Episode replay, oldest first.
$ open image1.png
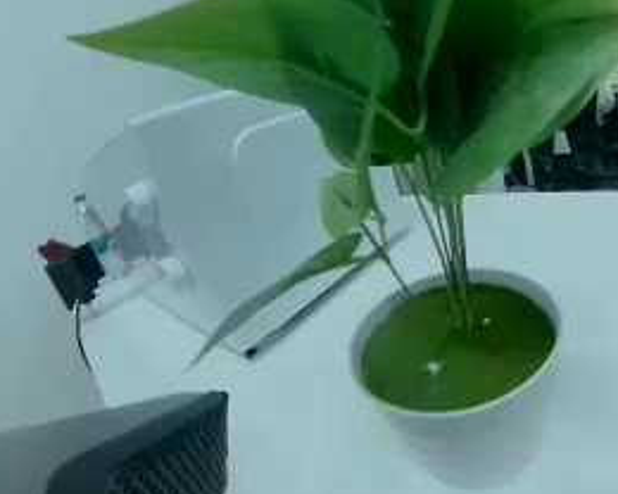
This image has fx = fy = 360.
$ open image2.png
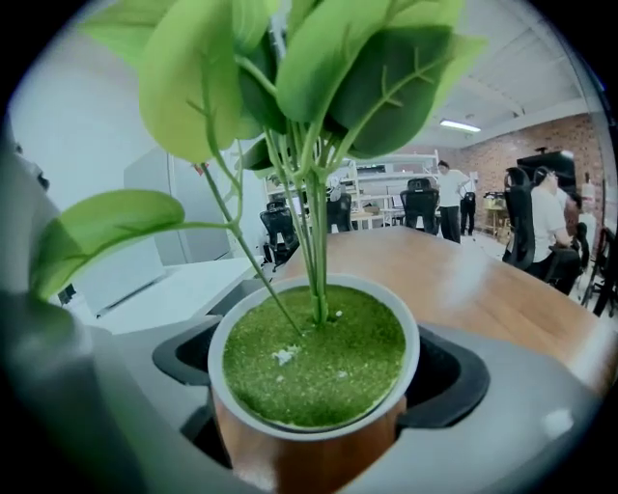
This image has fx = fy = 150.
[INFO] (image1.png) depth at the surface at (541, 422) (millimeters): 191
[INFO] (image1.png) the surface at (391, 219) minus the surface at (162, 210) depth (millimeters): 182
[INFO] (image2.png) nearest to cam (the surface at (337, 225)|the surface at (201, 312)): surface at (201, 312)
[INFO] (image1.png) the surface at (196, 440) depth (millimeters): 79
